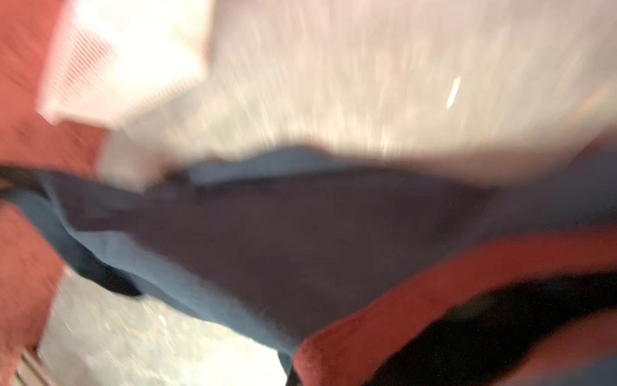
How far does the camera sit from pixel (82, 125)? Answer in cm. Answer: Roughly 61.6 cm.
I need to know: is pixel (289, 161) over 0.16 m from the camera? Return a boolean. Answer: True
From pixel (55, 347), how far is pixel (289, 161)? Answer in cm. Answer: Roughly 55.1 cm.
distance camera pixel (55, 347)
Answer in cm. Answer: Roughly 49.7 cm.
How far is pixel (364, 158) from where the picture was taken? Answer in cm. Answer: Roughly 29.3 cm.
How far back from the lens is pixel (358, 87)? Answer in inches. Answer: Roughly 12.7 in.
